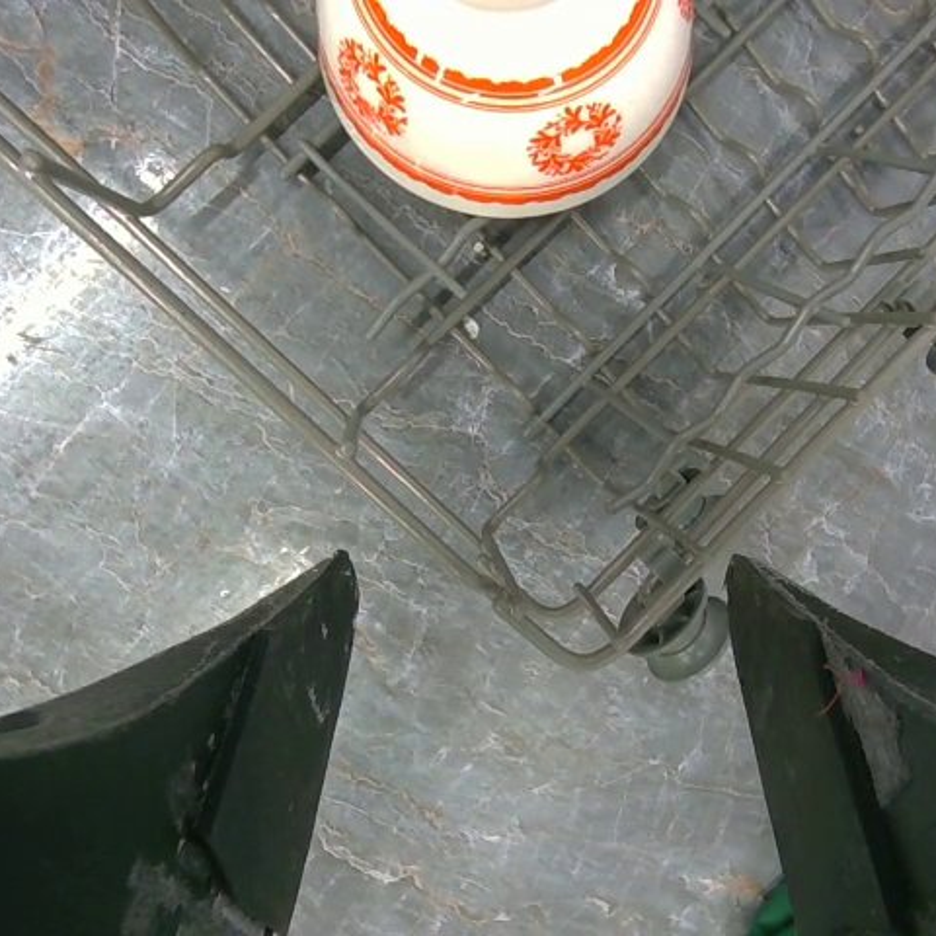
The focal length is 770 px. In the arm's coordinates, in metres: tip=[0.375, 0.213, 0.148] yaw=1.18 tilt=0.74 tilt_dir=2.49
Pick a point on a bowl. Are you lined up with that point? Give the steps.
Bowl: at (504, 108)
Going straight down, the gripper lands at: (458, 473)
Offset right in the image: about 0.005 m
Offset up in the image: about 0.105 m
Image right, in the arm's axes = (cos(yaw), sin(yaw)) = (cos(1.18), sin(1.18)) = (0.381, 0.925)
Image up, in the arm's axes = (-sin(yaw), cos(yaw)) = (-0.925, 0.381)
Move = offset right * image right + offset up * image up = 0.005 * (0.381, 0.925) + 0.105 * (-0.925, 0.381) = (-0.095, 0.045) m
New position = tip + move = (0.375, 0.213) + (-0.095, 0.045) = (0.280, 0.258) m
Distance to move = sqrt((-0.095)^2 + 0.045^2) = 0.105 m
Lined up (within 0.02 m)? 0.105 >= 0.02, so no
